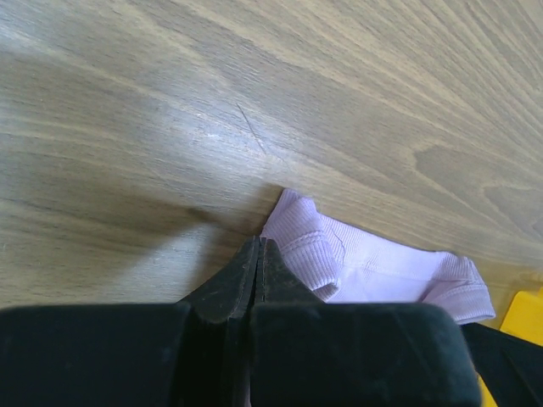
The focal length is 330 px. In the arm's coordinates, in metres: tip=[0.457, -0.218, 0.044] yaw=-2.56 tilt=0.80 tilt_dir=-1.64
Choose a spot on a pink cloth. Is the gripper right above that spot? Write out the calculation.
Pink cloth: at (348, 264)
Going straight down, the gripper lands at: (237, 228)
Error right in the picture ≈ 0.078 m
Error up in the picture ≈ -0.040 m
Picture right, in the arm's axes = (cos(yaw), sin(yaw)) = (cos(-2.56), sin(-2.56)) = (-0.836, -0.549)
Picture up, in the arm's axes = (-sin(yaw), cos(yaw)) = (0.549, -0.836)
Move = error right × picture right + error up × picture up = 0.078 × (-0.836, -0.549) + (-0.040) × (0.549, -0.836) = (-0.087, -0.009) m
New position = tip + move = (0.457, -0.218) + (-0.087, -0.009) = (0.370, -0.227) m
Distance to move = √((-0.087)² + (-0.009)²) = 0.087 m
Lined up (within 0.02 m)? 0.087 ≥ 0.02, so no
